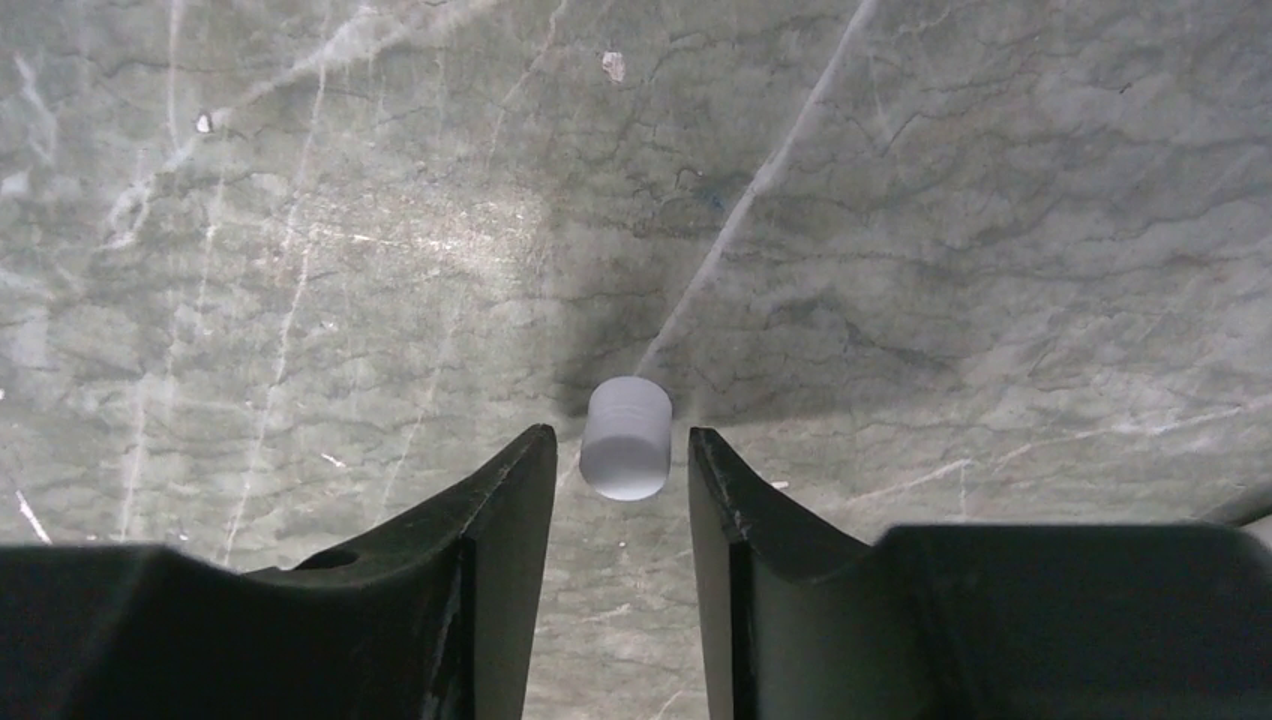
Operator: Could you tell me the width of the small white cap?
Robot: The span of the small white cap from edge to edge is 2.0cm.
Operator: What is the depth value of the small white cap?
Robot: The small white cap appears at a camera distance of 14.0cm.
